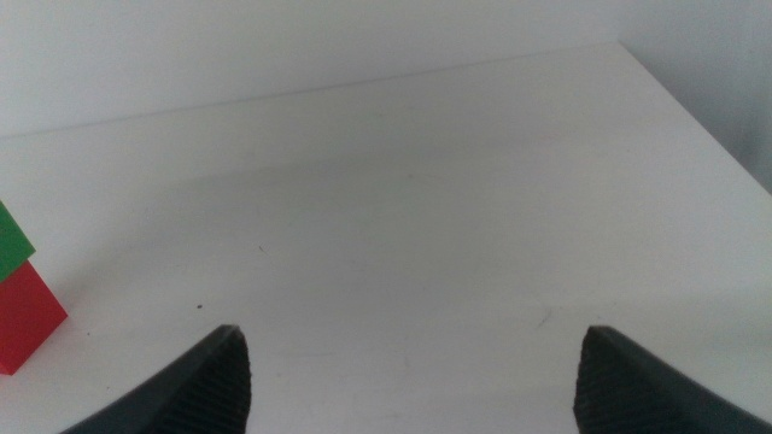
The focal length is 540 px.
<question>Could you estimate how far the green cube is from the fingertips of the gripper in inches?</question>
<answer>Approximately 12.5 in</answer>
